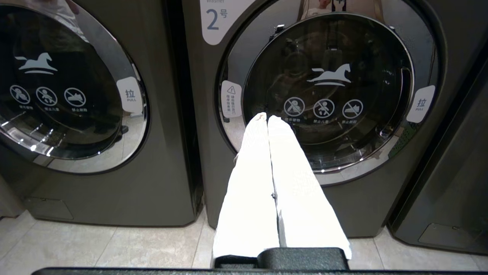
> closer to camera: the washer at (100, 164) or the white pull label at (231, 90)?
The white pull label.
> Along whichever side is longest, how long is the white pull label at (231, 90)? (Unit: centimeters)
9.0 cm.
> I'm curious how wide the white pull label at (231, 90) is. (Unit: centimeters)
4.9 cm.
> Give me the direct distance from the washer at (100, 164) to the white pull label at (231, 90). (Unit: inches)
19.1 in.
